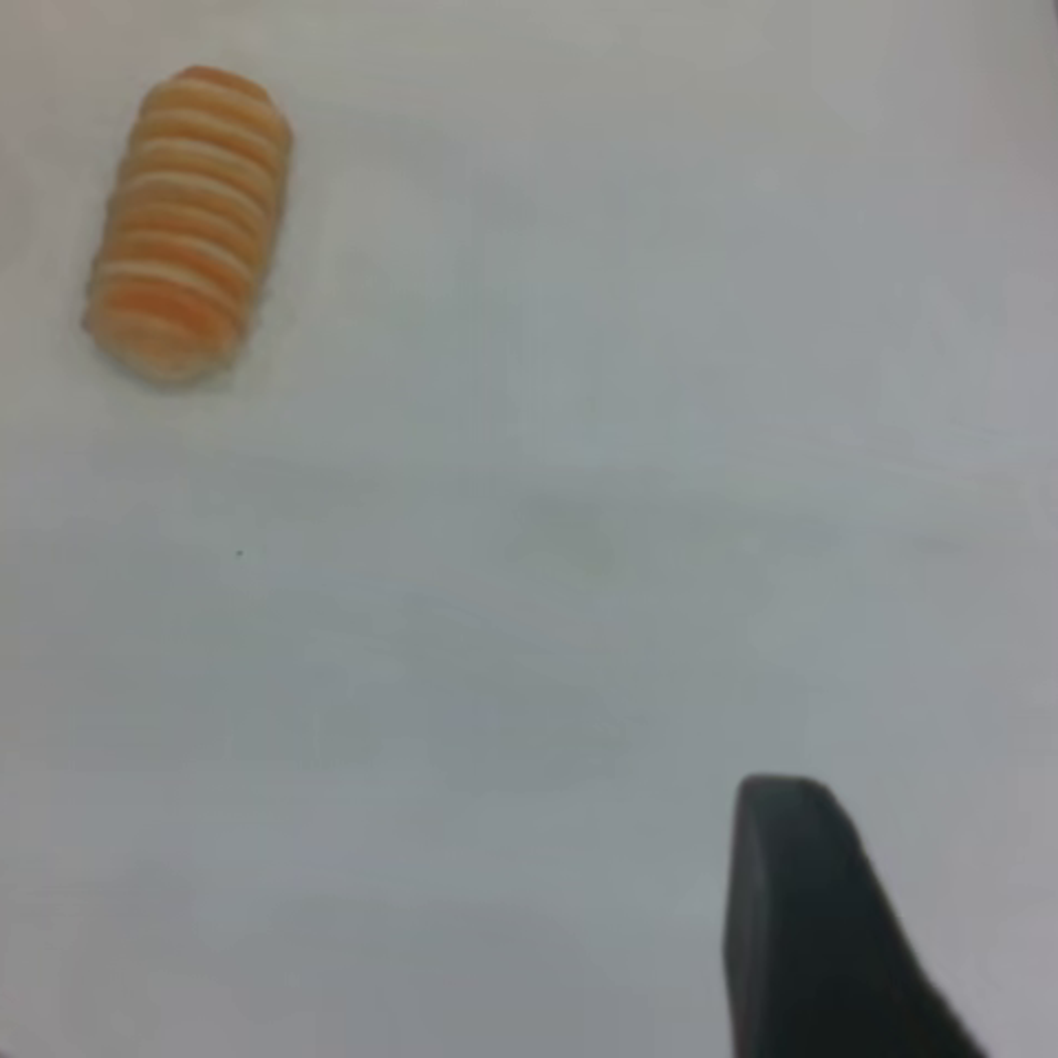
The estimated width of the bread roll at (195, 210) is 0.063 m.
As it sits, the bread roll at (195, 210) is 0.041 m tall.
